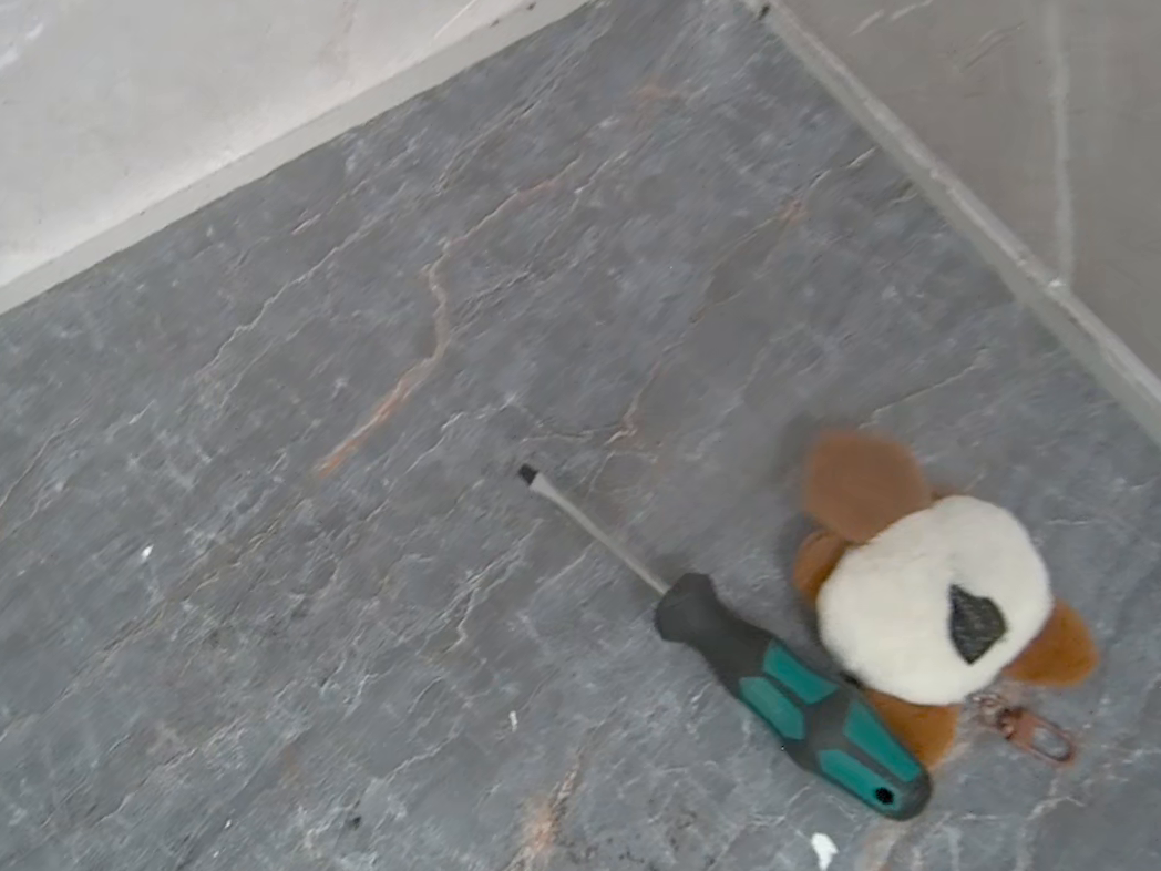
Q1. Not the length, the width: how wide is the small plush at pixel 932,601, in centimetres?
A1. 7.5 cm

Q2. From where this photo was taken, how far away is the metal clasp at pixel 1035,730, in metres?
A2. 0.260 m

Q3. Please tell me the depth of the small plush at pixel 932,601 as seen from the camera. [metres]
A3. 0.242 m

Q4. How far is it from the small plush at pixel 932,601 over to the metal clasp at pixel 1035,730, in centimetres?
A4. 6.5 cm

